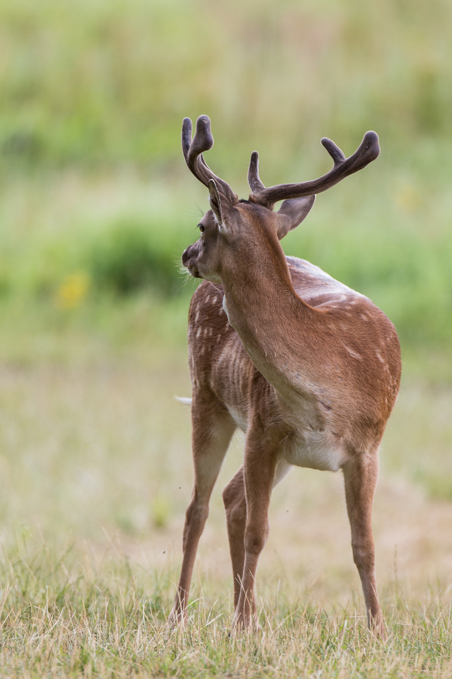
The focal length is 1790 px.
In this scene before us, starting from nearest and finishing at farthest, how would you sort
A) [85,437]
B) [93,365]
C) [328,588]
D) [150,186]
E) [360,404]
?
[360,404]
[328,588]
[85,437]
[93,365]
[150,186]

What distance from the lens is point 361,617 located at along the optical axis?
7437mm

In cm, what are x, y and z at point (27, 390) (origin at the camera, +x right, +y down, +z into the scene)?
(-251, 65, 2262)

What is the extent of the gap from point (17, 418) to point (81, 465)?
2896 millimetres

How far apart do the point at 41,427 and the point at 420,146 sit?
18008mm

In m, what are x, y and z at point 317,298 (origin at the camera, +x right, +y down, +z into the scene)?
(0.41, -0.18, 8.04)

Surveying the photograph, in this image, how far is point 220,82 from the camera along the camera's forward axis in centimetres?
3794

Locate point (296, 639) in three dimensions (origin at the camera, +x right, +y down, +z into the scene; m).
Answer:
(0.26, 1.10, 6.61)

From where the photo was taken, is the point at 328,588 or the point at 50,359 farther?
the point at 50,359

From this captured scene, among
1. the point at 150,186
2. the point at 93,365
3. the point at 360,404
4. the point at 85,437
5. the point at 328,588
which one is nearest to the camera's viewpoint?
the point at 360,404

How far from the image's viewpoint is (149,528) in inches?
588

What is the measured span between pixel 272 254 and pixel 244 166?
93.2 feet

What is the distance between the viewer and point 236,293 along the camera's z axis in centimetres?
679

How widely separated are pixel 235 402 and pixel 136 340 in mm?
20906

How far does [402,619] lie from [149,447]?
10954 millimetres

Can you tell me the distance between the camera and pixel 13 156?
37125 mm

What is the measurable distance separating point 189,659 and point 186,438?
45.5ft

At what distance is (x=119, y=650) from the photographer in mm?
6273

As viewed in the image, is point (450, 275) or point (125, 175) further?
point (125, 175)

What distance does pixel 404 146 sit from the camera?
35719mm

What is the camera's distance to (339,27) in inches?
1554

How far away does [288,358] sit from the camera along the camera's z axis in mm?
6785

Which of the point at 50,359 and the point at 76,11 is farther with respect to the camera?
the point at 76,11
